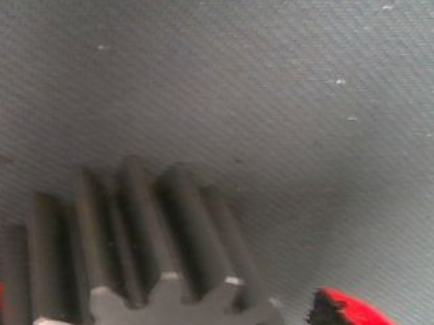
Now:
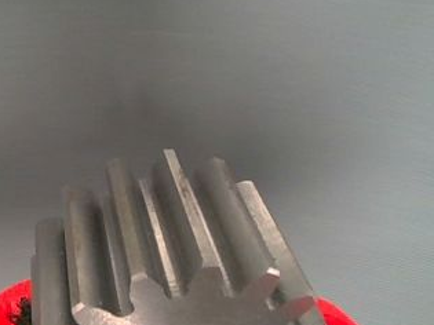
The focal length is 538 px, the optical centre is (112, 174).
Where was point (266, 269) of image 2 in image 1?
on the gripper
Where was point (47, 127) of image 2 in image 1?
[289, 291]
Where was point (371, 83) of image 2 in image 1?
out of view
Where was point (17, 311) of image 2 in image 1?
on the gripper
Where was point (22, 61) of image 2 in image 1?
[311, 228]
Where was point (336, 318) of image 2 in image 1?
on the gripper
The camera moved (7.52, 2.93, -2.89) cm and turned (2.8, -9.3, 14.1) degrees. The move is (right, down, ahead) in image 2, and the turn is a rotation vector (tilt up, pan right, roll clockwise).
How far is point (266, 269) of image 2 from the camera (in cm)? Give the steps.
Same point in image 1: it moves with the camera, so can't triangulate
Depth ≈ 6.9 cm
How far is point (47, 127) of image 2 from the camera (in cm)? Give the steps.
Same point in image 1: (289, 291)
Lens distortion: small
With the camera's turn undone = (289, 291) rotated by (-2.8, 9.3, -14.1) degrees = (423, 266)
Shift in x = 423 - 47 = 376 px
Pixels from centre = 423 - 112 = 311 px
Depth = (focal length × move right - pixels from centre × move ahead) / shift = (538 × 7.52 - 311 × (-2.89)) / 376 = (4045.76 - (-898.79)) / 376 = 4944.55 / 376 = 13.2 cm
